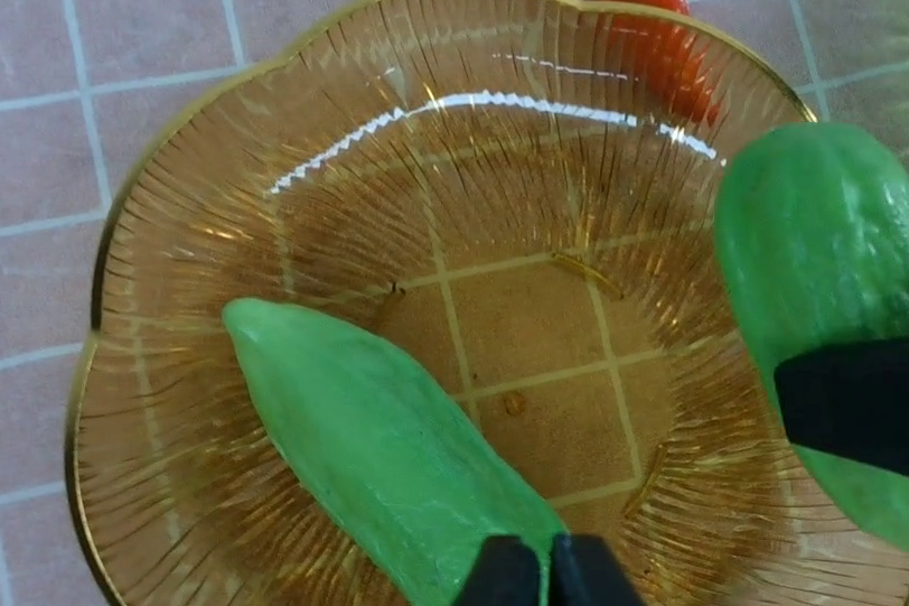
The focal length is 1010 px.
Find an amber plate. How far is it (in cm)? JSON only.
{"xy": [440, 179], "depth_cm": 31.3}
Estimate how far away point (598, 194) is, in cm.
32.5
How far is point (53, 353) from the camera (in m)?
0.298
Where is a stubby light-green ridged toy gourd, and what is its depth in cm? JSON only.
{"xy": [390, 456], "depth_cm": 26.4}
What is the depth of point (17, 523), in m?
0.290
